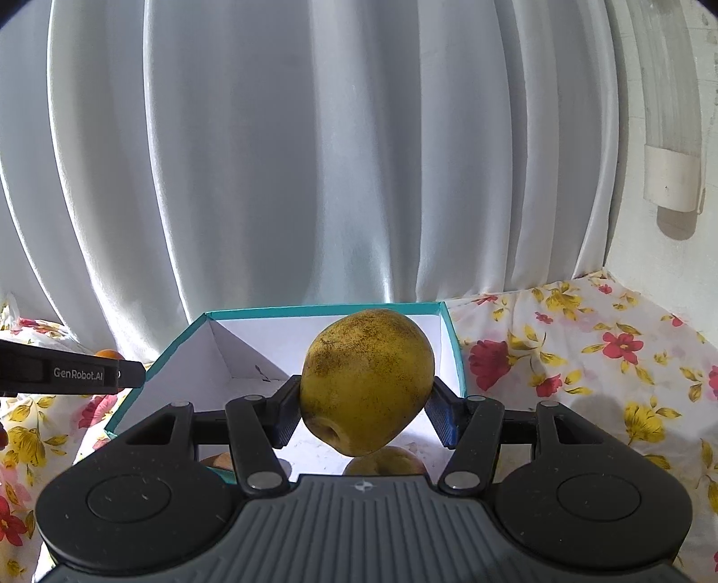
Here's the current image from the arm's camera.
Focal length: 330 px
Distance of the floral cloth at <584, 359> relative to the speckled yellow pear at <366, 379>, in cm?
37.8cm
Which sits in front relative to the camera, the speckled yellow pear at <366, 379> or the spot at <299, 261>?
the speckled yellow pear at <366, 379>
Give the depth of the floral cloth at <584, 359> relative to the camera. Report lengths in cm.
35.5cm
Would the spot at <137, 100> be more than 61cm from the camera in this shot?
no
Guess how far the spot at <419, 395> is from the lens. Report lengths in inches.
4.4in
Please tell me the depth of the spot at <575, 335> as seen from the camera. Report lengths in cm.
39.8cm
